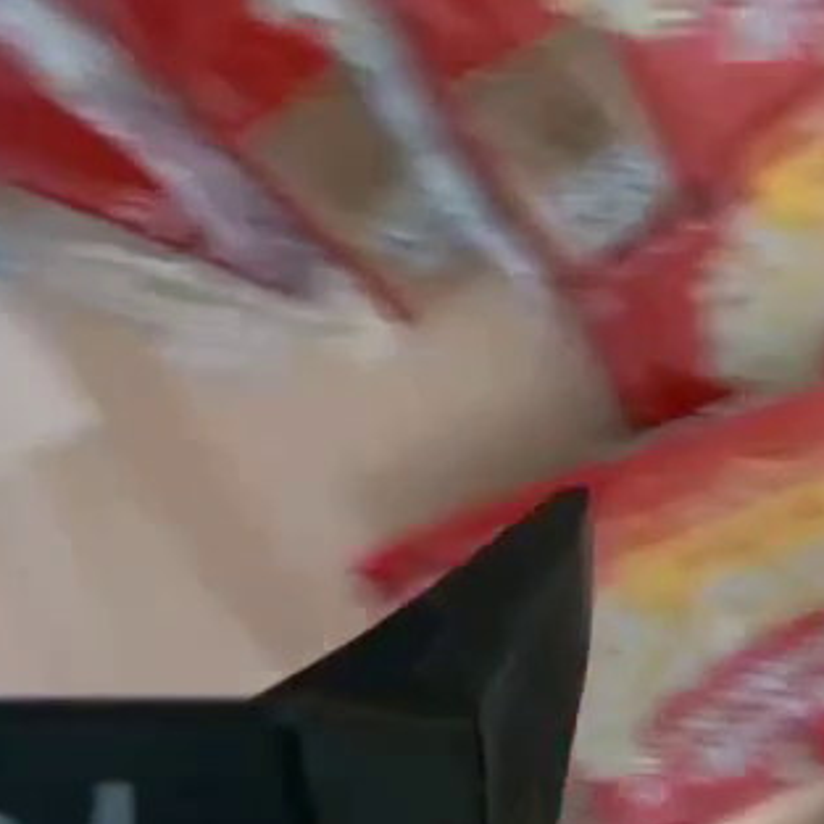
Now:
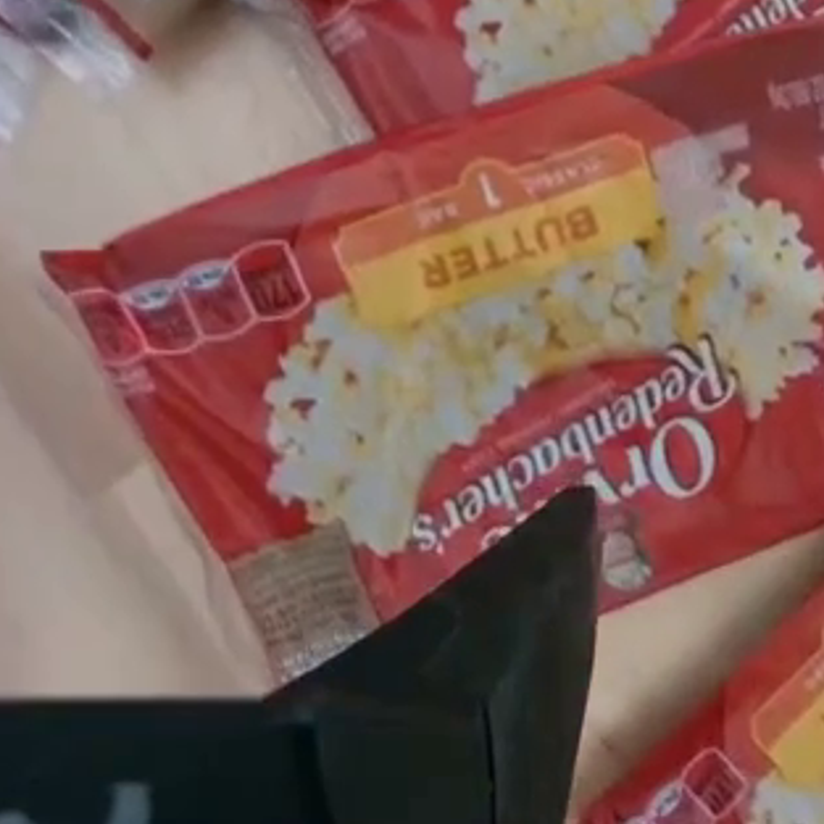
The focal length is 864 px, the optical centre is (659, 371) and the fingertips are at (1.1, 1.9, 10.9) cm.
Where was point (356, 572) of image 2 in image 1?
[582, 797]
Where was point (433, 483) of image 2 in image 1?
[656, 720]
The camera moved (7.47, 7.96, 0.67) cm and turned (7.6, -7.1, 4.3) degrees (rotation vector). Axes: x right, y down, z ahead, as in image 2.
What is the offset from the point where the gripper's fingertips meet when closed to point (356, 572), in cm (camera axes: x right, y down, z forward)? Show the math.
Same point in image 1: (582, 797)
Lens distortion: small
Without the rotation = (582, 797) rotated by (-7.6, 7.1, -4.3) degrees = (727, 951)
Parallax in y = 951 − 572 = 379 px
Pixels from centre = 951 − 371 = 580 px
Depth = (focal length × move down − pixels from centre × move ahead) ÷ parallax = (864 × 7.96 − 580 × 0.67) ÷ 379 = (6877.44 − 388.6) ÷ 379 = 6488.84 ÷ 379 = 17.1 cm
Right of the camera = (x − centre x) × depth ÷ focal length = (356 − 659) × 17.1 ÷ 864 = -6.0 cm
Down from the camera = (y − centre y) × depth ÷ focal length = (572 − 371) × 17.1 ÷ 864 = 4.0 cm
From the fingertips = (right, down, depth) − fingertips = (-6.0, 4.0, 17.1) − (1.1, 1.9, 10.9) = (-7.1, 2.1, 6.2) cm
Between the fingers? no
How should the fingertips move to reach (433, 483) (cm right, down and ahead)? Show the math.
Same point in image 1: (656, 720)
Lens distortion: small
Without the rotation = (656, 720) rotated by (-7.6, 7.1, -4.3) degrees = (800, 861)
Parallax in y = 861 − 483 = 378 px
Pixels from centre = 861 − 371 = 490 px
Depth = (focal length × move down − pixels from centre × move ahead) ÷ parallax = (864 × 7.96 − 490 × 0.67) ÷ 378 = (6877.44 − 328.3) ÷ 378 = 6549.14 ÷ 378 = 17.3 cm
Right of the camera = (x − centre x) × depth ÷ focal length = (433 − 659) × 17.3 ÷ 864 = -4.5 cm
Down from the camera = (y − centre y) × depth ÷ focal length = (483 − 371) × 17.3 ÷ 864 = 2.2 cm
From the fingertips = (right, down, depth) − fingertips = (-4.5, 2.2, 17.3) − (1.1, 1.9, 10.9) = (-5.6, 0.3, 6.4) cm
Between the fingers? no
